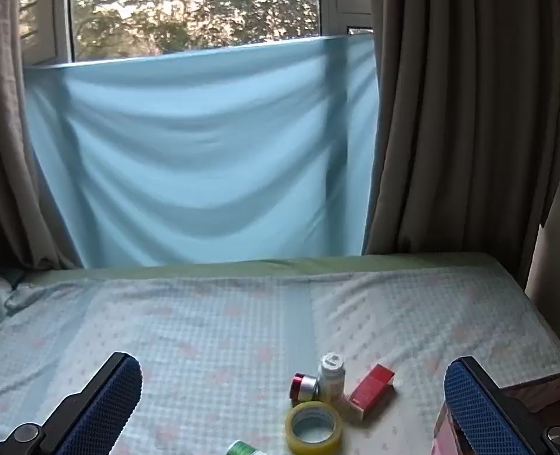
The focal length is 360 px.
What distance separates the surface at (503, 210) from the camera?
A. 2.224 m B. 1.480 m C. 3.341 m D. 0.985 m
D.
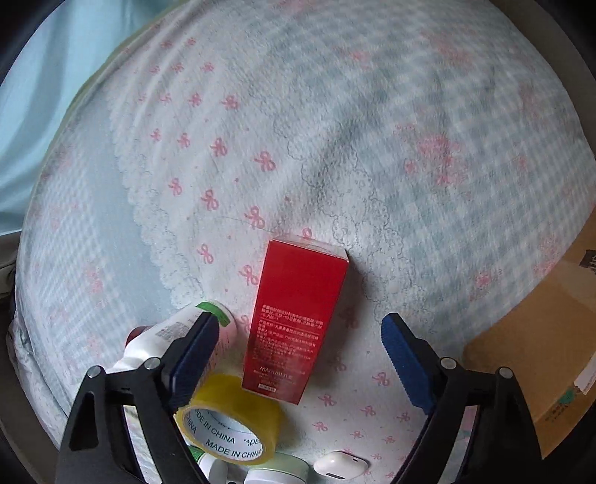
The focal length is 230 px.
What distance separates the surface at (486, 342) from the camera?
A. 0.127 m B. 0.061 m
A.
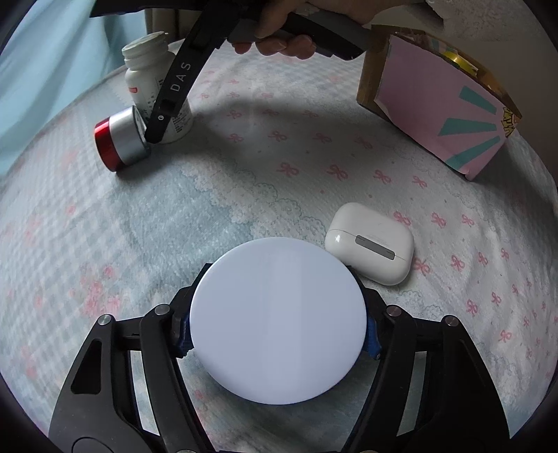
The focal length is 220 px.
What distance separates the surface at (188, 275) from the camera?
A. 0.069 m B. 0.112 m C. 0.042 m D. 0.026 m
B.
